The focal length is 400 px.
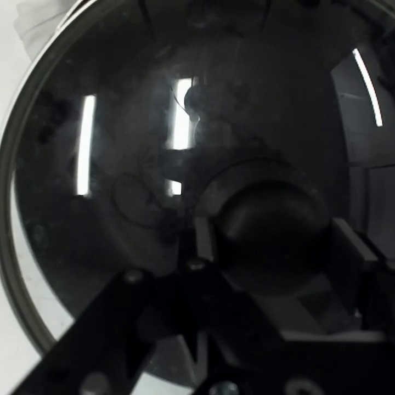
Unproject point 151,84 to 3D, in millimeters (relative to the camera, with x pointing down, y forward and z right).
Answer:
(-54, 191, -22)

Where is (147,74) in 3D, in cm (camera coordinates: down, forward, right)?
(-5.8, 19.0, -2.4)

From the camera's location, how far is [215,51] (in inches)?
7.33

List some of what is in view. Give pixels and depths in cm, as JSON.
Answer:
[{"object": "dark knob", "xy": [271, 214], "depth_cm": 15.4}]

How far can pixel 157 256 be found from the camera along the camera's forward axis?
0.656 feet

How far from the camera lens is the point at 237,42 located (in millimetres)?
186

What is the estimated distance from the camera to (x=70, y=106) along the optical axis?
7.55 inches

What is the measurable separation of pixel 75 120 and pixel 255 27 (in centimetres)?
9.5

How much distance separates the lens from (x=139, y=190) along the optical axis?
0.197 metres

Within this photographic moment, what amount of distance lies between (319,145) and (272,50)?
5.1 cm

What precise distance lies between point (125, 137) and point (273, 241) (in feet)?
0.291

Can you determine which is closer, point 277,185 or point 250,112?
point 277,185

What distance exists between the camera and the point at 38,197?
197 mm

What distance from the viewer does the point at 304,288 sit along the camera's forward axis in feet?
0.515

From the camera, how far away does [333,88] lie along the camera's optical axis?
19.6 centimetres

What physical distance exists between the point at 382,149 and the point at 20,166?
0.180 meters

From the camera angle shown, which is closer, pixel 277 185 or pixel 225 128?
pixel 277 185

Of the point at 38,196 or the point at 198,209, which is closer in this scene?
the point at 198,209
